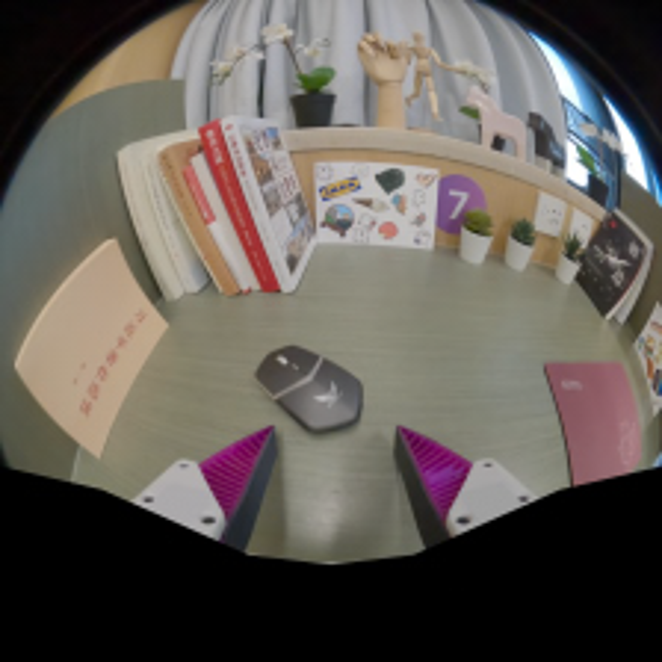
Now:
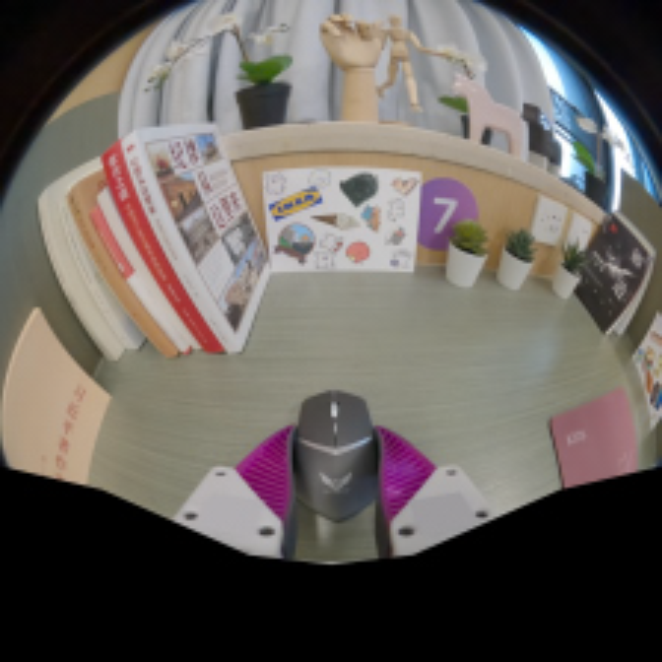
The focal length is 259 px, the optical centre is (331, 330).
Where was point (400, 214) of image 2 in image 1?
[422, 202]
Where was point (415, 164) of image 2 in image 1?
[433, 162]
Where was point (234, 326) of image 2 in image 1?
[291, 270]
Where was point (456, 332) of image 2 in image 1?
[464, 292]
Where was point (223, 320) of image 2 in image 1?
[283, 263]
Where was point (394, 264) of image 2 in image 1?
[417, 242]
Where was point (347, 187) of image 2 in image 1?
[380, 178]
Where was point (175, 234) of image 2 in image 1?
[258, 194]
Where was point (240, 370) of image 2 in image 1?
[292, 304]
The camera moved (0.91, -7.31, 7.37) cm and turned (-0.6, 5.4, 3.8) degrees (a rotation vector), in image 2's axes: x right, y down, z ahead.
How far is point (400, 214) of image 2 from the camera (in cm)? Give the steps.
Match in image 1: (422, 202)
Lens distortion: too large to triangulate
Estimated depth ≈ 31.9 cm
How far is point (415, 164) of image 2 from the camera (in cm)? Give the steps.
Match in image 1: (433, 162)
Lens distortion: too large to triangulate
Estimated depth ≈ 27.6 cm
